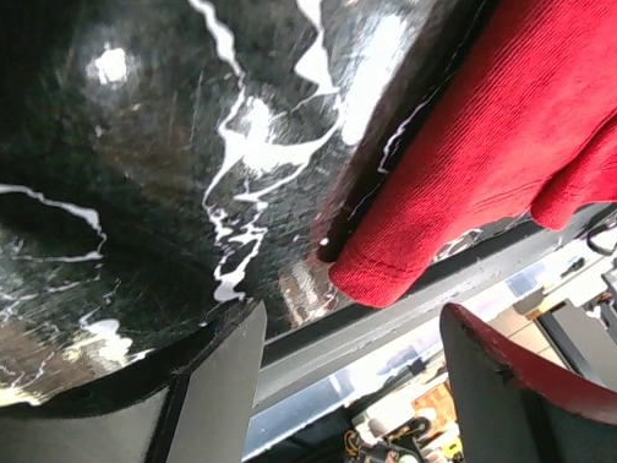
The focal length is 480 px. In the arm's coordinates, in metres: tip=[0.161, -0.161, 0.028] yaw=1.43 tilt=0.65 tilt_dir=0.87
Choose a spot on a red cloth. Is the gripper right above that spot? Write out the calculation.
Red cloth: at (599, 88)
Going straight down, the gripper lands at: (333, 279)
Error right in the image ~ 0.092 m
Error up in the image ~ 0.033 m
Image right, in the arm's axes = (cos(yaw), sin(yaw)) = (cos(1.43), sin(1.43)) = (0.140, 0.990)
Image up, in the arm's axes = (-sin(yaw), cos(yaw)) = (-0.990, 0.140)
Move = error right * image right + error up * image up = 0.092 * (0.140, 0.990) + 0.033 * (-0.990, 0.140) = (-0.020, 0.096) m
Goal = tip + move = (0.161, -0.161) + (-0.020, 0.096) = (0.141, -0.065) m
Length of the move = sqrt((-0.020)**2 + 0.096**2) = 0.098 m
Lined up (within 0.02 m)? 0.098 >= 0.02, so no
